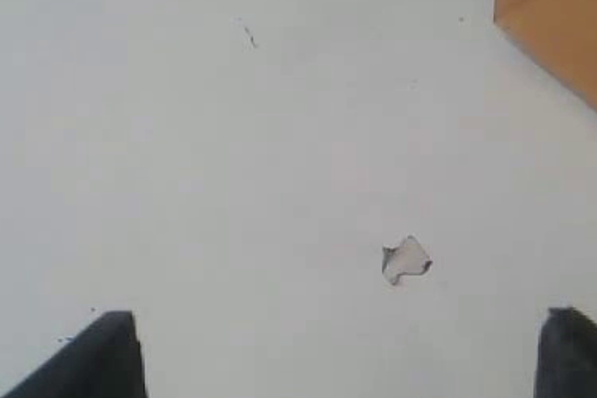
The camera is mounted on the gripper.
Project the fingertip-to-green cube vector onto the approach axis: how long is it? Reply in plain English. I'd need a view that shows the green cube, and this one doesn't.
Give a pixel on a small pale chip, and its distance along the optical axis in m. (406, 261), 0.325 m
